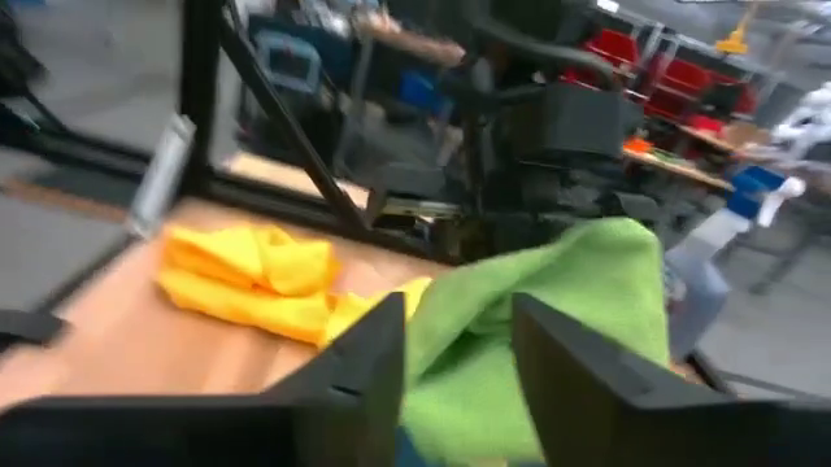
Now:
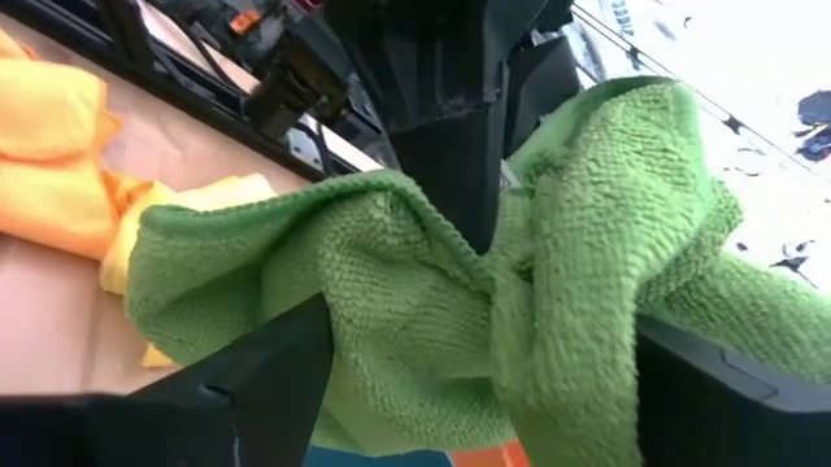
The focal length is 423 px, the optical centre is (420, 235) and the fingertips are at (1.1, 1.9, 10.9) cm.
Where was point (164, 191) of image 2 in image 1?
[357, 299]
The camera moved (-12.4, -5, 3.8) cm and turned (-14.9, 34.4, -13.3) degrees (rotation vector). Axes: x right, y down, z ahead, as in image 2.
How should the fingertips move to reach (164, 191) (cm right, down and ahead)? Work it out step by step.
Match in image 1: (357, 299)
Lens distortion: small
With the camera's turn undone = (357, 299) rotated by (14.9, -34.4, 13.3) degrees = (24, 128)
Shift in x = 24 - 164 = -140 px
Pixels from centre = 24 - 420 = -396 px
Depth = (focal length · move right - pixels from centre · move ahead) / shift = (423 · (-12.4) - (-396) · 3.8) / (-140) = (-5245.2 - (-1504.8)) / (-140) = -3740.4 / (-140) = 26.7 cm
Right of the camera ≈ -16.3 cm
Down from the camera ≈ -2.9 cm
Offset = (right, down, depth) - fingertips = (-16.3, -2.9, 26.7) - (1.1, 1.9, 10.9) = (-17.4, -4.8, 15.8) cm
Would closing now pinch that exact spot? no
